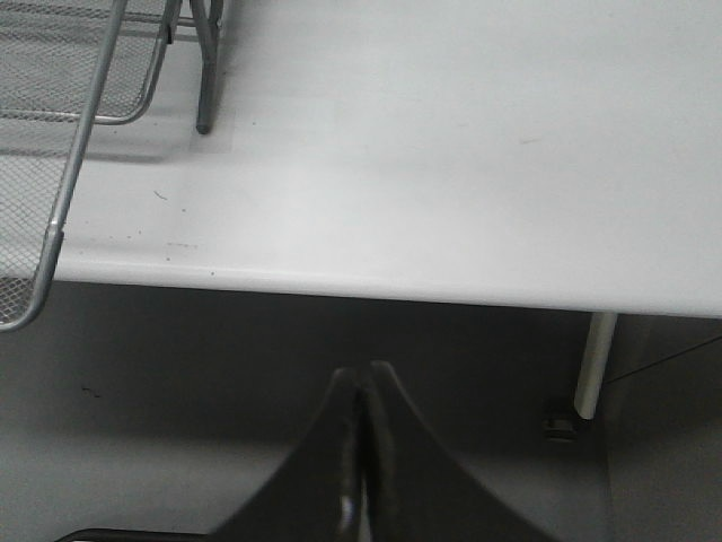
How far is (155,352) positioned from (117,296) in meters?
0.145

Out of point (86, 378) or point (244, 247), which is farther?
point (86, 378)

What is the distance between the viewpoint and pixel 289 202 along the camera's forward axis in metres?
0.397

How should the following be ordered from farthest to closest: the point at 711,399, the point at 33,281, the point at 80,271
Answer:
the point at 711,399 → the point at 80,271 → the point at 33,281

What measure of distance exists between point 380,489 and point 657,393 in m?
0.786

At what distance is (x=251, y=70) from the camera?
439 mm

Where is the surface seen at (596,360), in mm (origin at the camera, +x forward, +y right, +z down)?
(854, 365, 157)

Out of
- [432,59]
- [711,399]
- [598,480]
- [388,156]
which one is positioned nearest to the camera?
[388,156]

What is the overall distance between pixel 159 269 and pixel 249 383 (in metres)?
0.690

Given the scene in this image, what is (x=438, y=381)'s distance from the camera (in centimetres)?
102.0

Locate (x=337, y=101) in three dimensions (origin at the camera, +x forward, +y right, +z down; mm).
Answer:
(431, -15, -121)

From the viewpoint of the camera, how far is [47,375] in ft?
3.374

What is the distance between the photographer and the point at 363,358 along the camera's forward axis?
1042mm

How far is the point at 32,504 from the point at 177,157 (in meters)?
0.844

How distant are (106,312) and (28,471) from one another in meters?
0.300

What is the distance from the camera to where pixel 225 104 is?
42.6cm

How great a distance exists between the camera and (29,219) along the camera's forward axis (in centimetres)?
38.5

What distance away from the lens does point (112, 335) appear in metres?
1.049

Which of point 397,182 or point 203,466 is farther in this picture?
point 203,466

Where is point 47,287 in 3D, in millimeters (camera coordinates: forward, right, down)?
(256, -141, 13)

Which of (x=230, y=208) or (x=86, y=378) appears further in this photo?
(x=86, y=378)

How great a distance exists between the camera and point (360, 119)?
16.75 inches

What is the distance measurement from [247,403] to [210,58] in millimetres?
729
